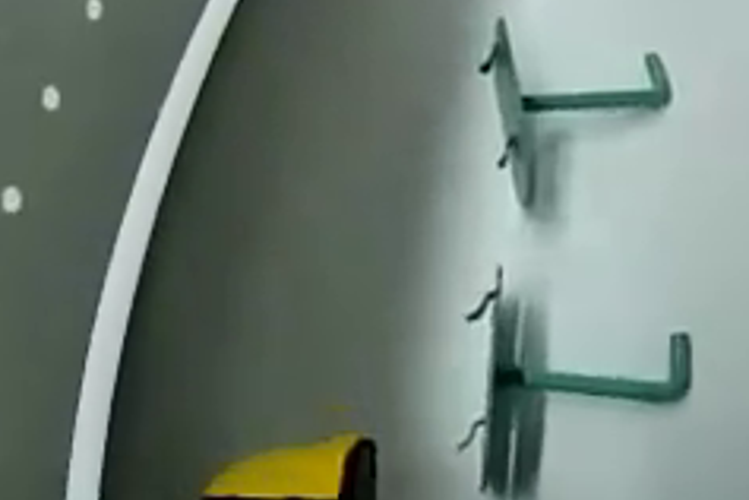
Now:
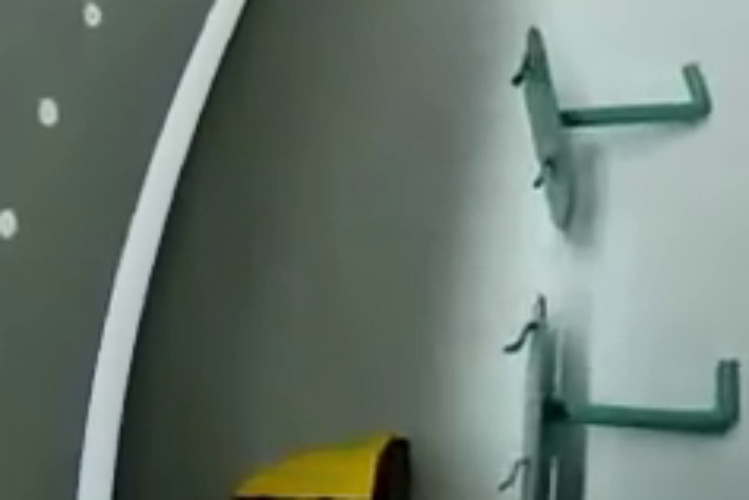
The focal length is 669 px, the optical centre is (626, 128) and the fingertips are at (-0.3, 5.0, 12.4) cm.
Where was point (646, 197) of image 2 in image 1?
[608, 178]
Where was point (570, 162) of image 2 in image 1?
[532, 144]
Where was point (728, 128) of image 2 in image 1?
[693, 115]
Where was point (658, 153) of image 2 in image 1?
[622, 137]
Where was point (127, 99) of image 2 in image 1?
[126, 86]
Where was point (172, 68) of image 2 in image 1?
[168, 58]
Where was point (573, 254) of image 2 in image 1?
[536, 230]
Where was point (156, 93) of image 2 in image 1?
[153, 81]
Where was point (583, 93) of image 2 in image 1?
[547, 79]
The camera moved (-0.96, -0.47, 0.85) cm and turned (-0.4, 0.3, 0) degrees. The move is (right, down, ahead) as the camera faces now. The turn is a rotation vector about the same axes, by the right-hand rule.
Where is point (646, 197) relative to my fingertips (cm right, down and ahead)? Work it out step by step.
Same point in image 1: (608, 178)
Lens distortion: small
With the camera's turn undone = (608, 178) rotated by (0.4, -0.3, 0) degrees = (605, 173)
Parallax in x = 605 − 646 = -41 px
Pixels from centre = 605 − 626 = -21 px
Depth = (focal length × move right − pixels from centre × move ahead) ÷ parallax = (669 × (-0.96) − (-21) × 0.85) ÷ (-41) = (-642.24 − (-17.85)) ÷ (-41) = -624.39 ÷ (-41) = 15.2 cm
Right of the camera = (x − centre x) × depth ÷ focal length = (646 − 626) × 15.2 ÷ 669 = 0.5 cm
Down from the camera = (y − centre y) × depth ÷ focal length = (197 − 128) × 15.2 ÷ 669 = 1.6 cm
From the fingertips = (right, down, depth) − fingertips = (0.5, 1.6, 15.2) − (-0.3, 5.0, 12.4) = (0.8, -3.4, 2.8) cm
Between the fingers? no
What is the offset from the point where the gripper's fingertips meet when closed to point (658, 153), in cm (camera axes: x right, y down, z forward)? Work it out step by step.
Same point in image 1: (622, 137)
Lens distortion: small
With the camera's turn undone = (622, 137) rotated by (0.4, -0.3, 0) degrees = (618, 132)
Parallax in x = 618 − 658 = -40 px
Pixels from centre = 618 − 626 = -8 px
Depth = (focal length × move right − pixels from centre × move ahead) ÷ parallax = (669 × (-0.96) − (-8) × 0.85) ÷ (-40) = (-642.24 − (-6.8)) ÷ (-40) = -635.44 ÷ (-40) = 15.9 cm
Right of the camera = (x − centre x) × depth ÷ focal length = (658 − 626) × 15.9 ÷ 669 = 0.8 cm
Down from the camera = (y − centre y) × depth ÷ focal length = (153 − 128) × 15.9 ÷ 669 = 0.6 cm
From the fingertips = (right, down, depth) − fingertips = (0.8, 0.6, 15.9) − (-0.3, 5.0, 12.4) = (1.1, -4.4, 3.5) cm
Between the fingers? no
